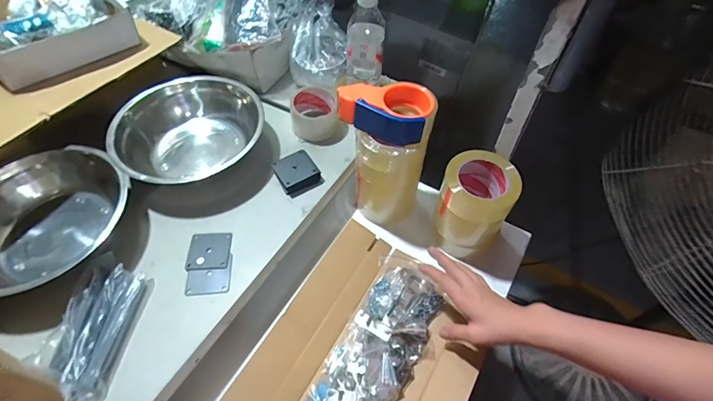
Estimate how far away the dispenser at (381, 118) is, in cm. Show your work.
Opposite edges: (337, 112), (436, 112)
Physical size: about 15.0 cm
Size in the image = 436 - 337 = 99 px
Focal length: about 390 px
Depth = focal length * physical size / size in the image = 390 * 15.0 / 99 = 59.1 cm
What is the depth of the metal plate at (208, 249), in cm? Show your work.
Opposite edges: (188, 251), (230, 251)
Physical size: about 6.5 cm
Size in the image = 230 - 188 = 42 px
Depth = focal length * physical size / size in the image = 390 * 6.5 / 42 = 60.4 cm
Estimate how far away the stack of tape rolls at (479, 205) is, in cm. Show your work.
Opposite edges: (474, 149), (474, 249)
Physical size: about 16.7 cm
Size in the image = 249 - 149 = 100 px
Depth = focal length * physical size / size in the image = 390 * 16.7 / 100 = 65.1 cm
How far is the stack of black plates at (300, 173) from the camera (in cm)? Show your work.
Opposite edges: (279, 182), (315, 163)
Physical size: about 7.1 cm
Size in the image = sqrt((315 - 279)^2 + (182 - 163)^2) = 41 px
Depth = focal length * physical size / size in the image = 390 * 7.1 / 41 = 67.5 cm
